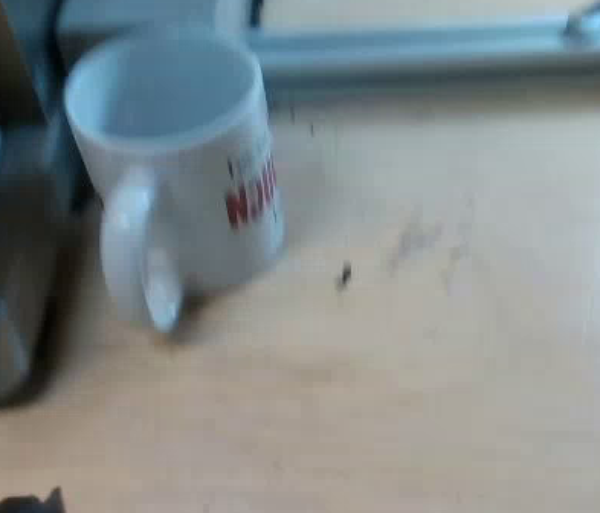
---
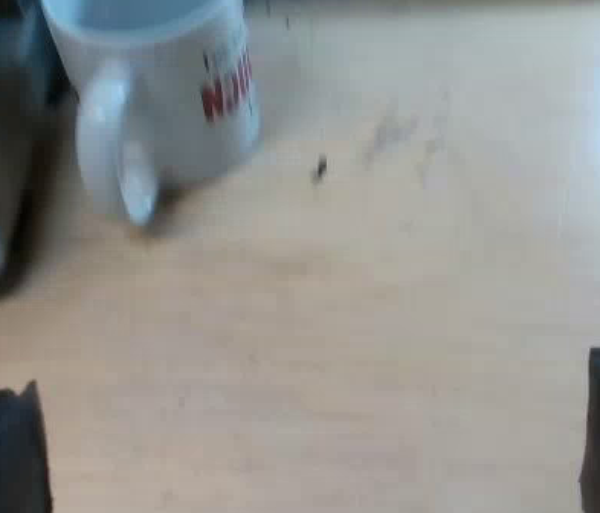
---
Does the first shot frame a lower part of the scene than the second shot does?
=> No
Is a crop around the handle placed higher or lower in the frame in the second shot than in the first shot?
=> Higher
